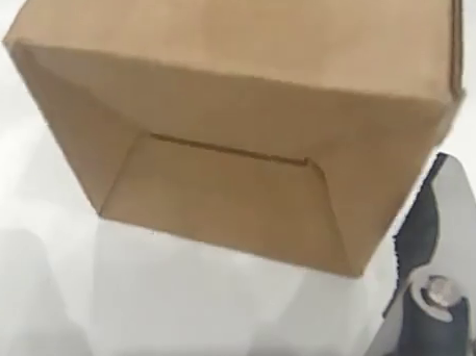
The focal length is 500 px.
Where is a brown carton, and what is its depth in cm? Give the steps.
Location: (245, 11)
Opposite edges: (3, 40), (462, 58)
Size in pixels = sqrt((462 - 3)**2 + (58 - 40)**2) = 459 px
Physical size ~ 8.6 cm
Depth = focal length * physical size / size in pixels = 500 * 8.6 / 459 = 9.4 cm
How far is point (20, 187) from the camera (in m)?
0.169
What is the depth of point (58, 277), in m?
0.150
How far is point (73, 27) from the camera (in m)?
0.101
